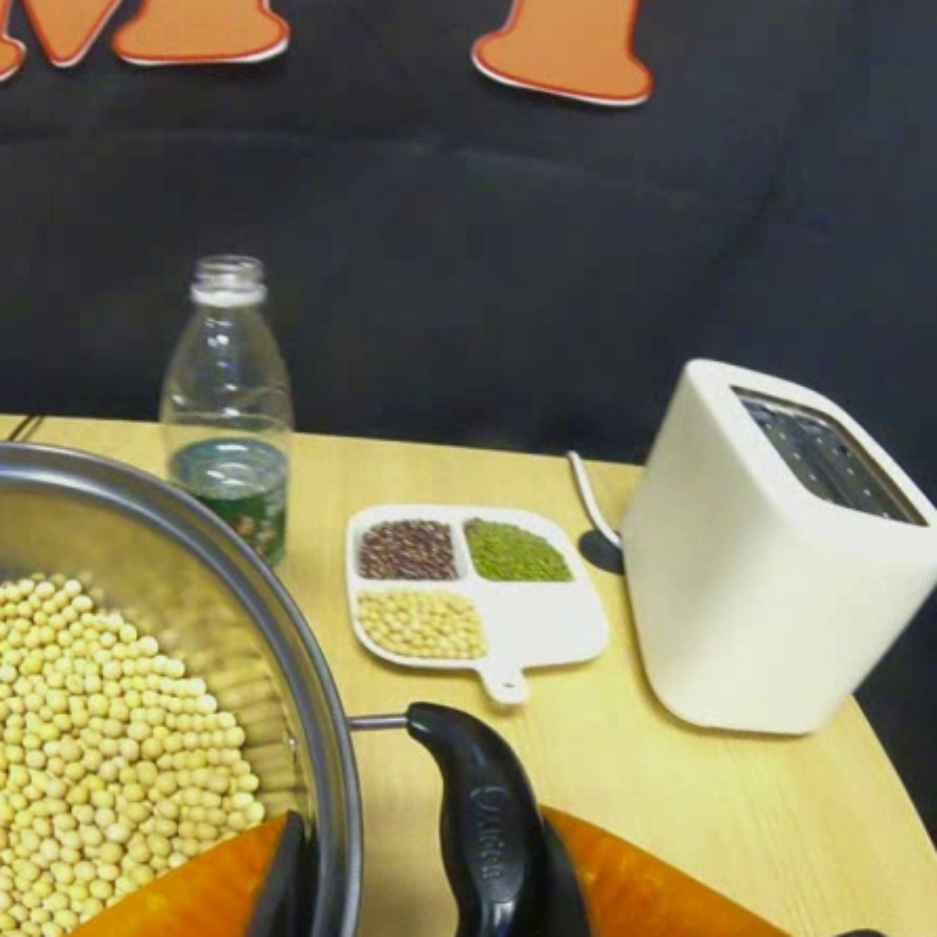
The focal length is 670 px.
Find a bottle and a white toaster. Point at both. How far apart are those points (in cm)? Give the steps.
Bottle: at (225, 419), depth ≈ 27.6 cm
White toaster: at (786, 538), depth ≈ 26.4 cm
Gap in the image plane ≈ 25.2 cm
Depth gap = 27.6 - 26.4 = 1.2 cm
Total distance = sqrt(gap in the image plane^2 + depth gap^2) = sqrt(25.2^2 + 1.2^2) = 25.2 cm
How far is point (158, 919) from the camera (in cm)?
9.0
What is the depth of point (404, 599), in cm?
37.9
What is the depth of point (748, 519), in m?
0.282
